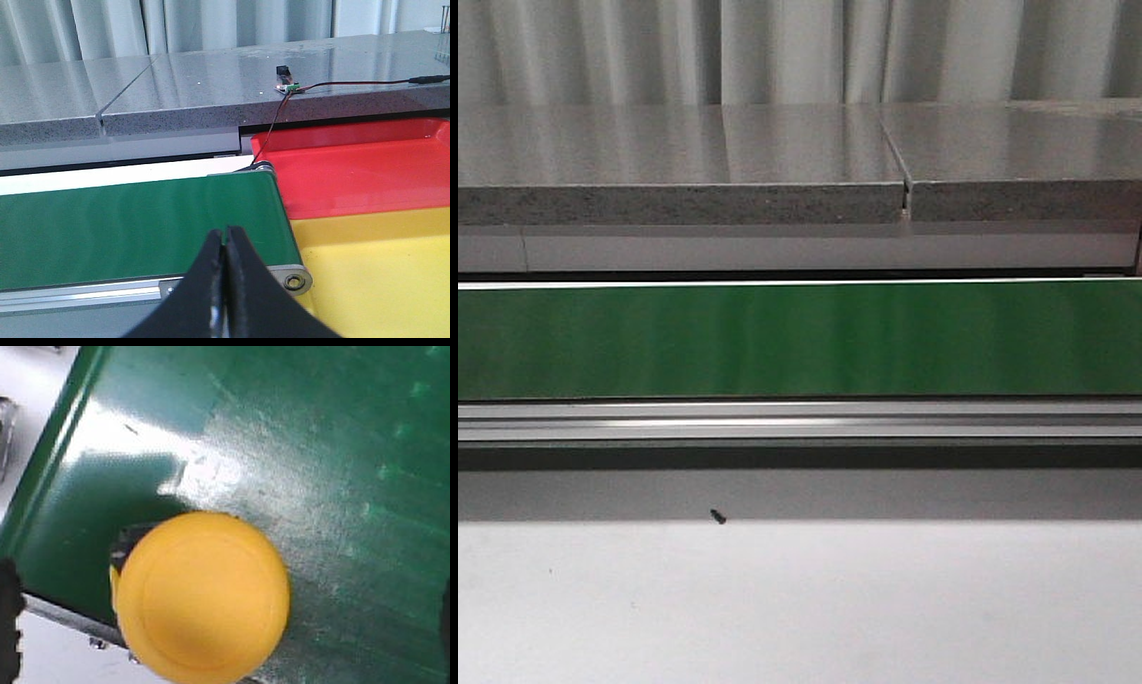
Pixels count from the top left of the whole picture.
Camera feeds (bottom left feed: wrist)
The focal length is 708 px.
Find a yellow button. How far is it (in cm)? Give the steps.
Position in the image: (200, 597)
Endpoints: (110, 598), (290, 598)
Size in the image = 290 - 110 = 180 px
Physical size ≈ 4.5 cm
Depth = focal length * physical size / size in the image = 708 * 4.5 / 180 = 17.7 cm
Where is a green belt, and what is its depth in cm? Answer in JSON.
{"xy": [379, 494], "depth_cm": 23.9}
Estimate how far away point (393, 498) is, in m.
0.239
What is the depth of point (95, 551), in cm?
22.4
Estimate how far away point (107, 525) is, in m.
0.225
